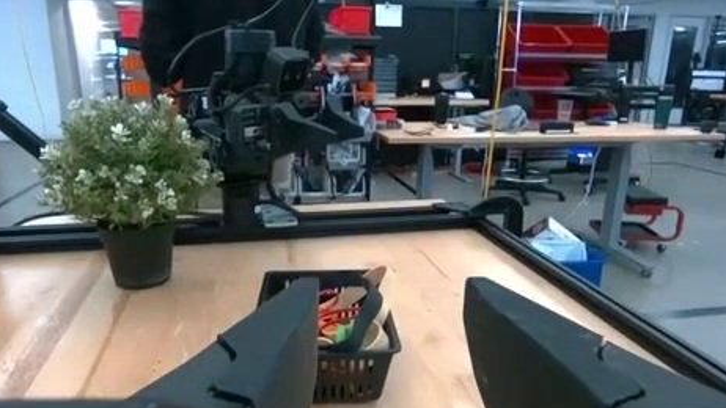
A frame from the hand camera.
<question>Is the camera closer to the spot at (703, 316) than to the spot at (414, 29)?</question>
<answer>yes</answer>
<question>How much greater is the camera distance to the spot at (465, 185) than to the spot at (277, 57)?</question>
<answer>12.0 ft</answer>
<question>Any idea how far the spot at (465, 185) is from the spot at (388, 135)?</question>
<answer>6.3 ft</answer>
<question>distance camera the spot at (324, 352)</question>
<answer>1.2 ft</answer>
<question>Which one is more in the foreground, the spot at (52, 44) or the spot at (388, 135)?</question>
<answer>the spot at (388, 135)</answer>
